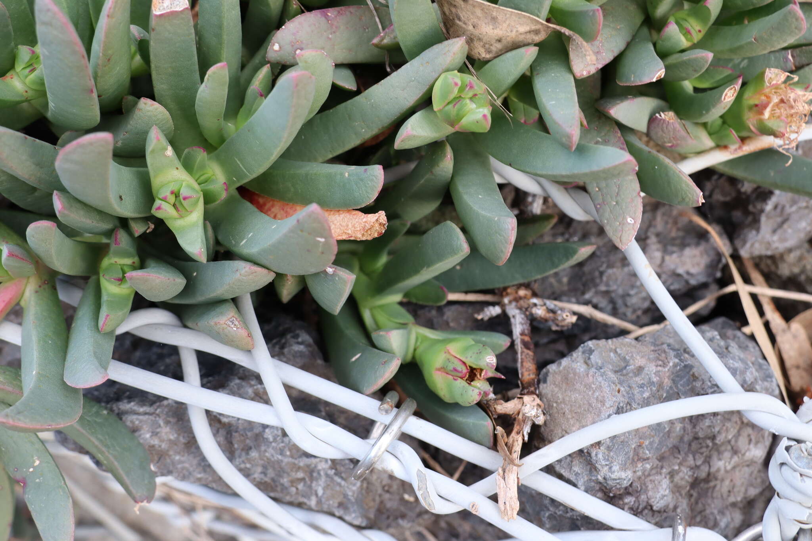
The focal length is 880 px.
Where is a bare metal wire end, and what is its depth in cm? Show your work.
Position in the image: (385, 440)
Endpoints: (355, 479), (413, 399)
Apparent span = √((413 - 355)² + (479 - 399)²) = 99 px
Physical span ≈ 3.4 cm
Distance from the camera = focal length × physical span / apparent span = 880 × 3.4 / 99 = 30.2 cm
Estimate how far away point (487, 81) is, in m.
0.303
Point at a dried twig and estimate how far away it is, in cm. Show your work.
Position in the image: (526, 397)
Endpoints: (506, 519), (529, 290)
Apparent span = √((529 - 506)² + (519 - 290)²) = 230 px
Physical span ≈ 8.4 cm
Distance from the camera = focal length × physical span / apparent span = 880 × 8.4 / 230 = 32.1 cm
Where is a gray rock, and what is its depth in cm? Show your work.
Position in the image: (657, 452)
Endpoints: (547, 417), (769, 449)
Apparent span = √((769 - 547)² + (449 - 417)²) = 224 px
Physical span ≈ 8.5 cm
Distance from the camera = focal length × physical span / apparent span = 880 × 8.5 / 224 = 33.4 cm
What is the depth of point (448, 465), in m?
0.364
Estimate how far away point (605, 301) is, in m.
0.381
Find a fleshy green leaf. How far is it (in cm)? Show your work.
Position in the image: (375, 106)
Endpoints: (291, 159), (464, 47)
Apparent span = √((464 - 291)² + (159 - 47)²) = 206 px
Physical span ≈ 6.9 cm
Distance from the camera = focal length × physical span / apparent span = 880 × 6.9 / 206 = 29.5 cm
